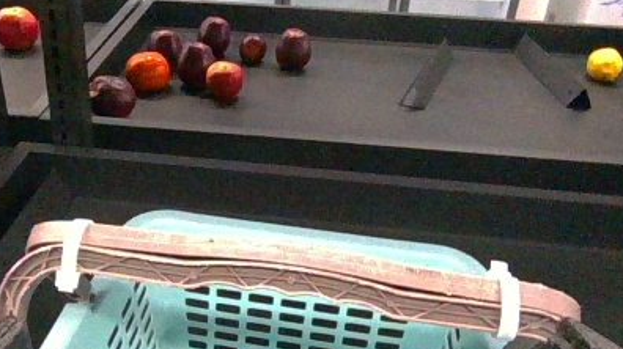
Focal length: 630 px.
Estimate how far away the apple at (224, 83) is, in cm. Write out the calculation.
True size ~ 7.8 cm
Edge pixels: (224, 62), (224, 102)
Size in the image = 102 - 62 = 40 px
Depth = focal length * true size / size in the image = 630 * 7.8 / 40 = 122.8 cm
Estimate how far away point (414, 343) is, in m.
0.513
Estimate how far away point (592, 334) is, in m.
0.093
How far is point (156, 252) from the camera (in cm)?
30.5
